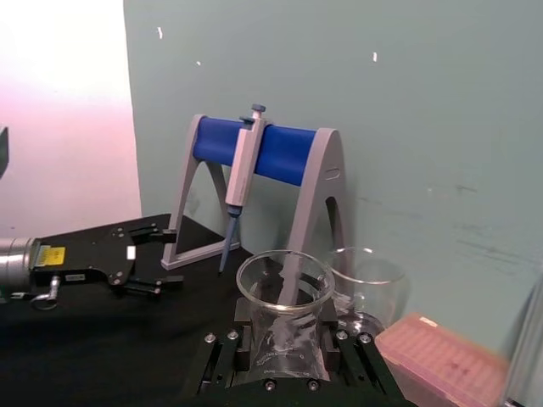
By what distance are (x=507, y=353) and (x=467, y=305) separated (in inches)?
2.29

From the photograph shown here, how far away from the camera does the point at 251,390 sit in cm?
10.0

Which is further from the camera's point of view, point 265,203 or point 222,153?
point 265,203

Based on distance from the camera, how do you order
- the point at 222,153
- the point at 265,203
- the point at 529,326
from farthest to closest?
1. the point at 265,203
2. the point at 222,153
3. the point at 529,326

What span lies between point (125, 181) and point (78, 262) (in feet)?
2.506

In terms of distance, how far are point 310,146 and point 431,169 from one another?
143mm

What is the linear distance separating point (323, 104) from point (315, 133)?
0.112 metres

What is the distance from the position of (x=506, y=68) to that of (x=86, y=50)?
977mm

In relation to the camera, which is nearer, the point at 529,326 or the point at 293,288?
the point at 293,288

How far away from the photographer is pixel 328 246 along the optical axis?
52.6 centimetres

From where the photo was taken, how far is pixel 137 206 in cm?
110.8

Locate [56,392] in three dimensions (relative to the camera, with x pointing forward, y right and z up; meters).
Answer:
(0.346, -0.223, -0.198)

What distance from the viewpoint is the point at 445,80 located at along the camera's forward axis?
0.359m

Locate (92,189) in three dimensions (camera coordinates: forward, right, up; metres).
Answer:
(1.005, -0.537, 0.043)

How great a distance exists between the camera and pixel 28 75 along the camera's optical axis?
0.840 metres

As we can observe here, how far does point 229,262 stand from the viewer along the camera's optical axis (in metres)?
0.643

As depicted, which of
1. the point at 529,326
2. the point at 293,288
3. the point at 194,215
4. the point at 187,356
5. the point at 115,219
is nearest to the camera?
the point at 293,288

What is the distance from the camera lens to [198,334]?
44.1 cm

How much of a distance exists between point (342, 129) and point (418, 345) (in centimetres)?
28.9

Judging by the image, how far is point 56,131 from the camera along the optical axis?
90.8 centimetres

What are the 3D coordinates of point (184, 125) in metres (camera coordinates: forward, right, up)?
(0.806, -0.205, 0.188)

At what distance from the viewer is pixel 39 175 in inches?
35.85

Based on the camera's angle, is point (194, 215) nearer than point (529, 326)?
No
